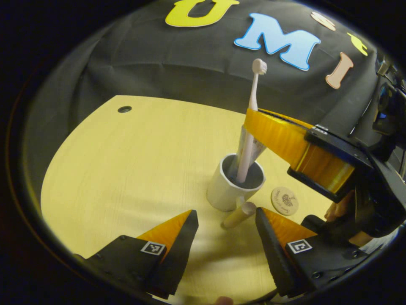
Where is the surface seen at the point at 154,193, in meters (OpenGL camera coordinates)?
(-0.109, -0.096, -0.266)

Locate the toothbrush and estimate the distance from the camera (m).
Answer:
(247, 146), 0.163 m

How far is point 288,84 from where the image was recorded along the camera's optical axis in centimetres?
50.3

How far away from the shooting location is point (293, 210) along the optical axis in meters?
0.282

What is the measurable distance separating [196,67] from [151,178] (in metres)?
0.544

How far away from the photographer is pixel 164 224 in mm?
114

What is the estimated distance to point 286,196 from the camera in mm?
317

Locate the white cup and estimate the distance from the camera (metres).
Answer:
[226, 192], 0.211 metres

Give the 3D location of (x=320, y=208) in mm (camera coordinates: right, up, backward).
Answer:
(394, -221, -292)

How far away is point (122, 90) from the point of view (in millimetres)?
584

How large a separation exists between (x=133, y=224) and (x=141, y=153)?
201mm

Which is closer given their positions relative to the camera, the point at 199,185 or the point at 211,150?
the point at 199,185

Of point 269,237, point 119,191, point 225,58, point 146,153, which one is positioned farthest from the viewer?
point 225,58

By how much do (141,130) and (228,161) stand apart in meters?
0.311

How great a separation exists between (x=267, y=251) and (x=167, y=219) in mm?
205

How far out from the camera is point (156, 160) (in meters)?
0.332

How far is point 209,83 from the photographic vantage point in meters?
0.558

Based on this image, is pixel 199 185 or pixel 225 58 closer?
pixel 199 185

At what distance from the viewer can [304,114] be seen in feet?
1.929
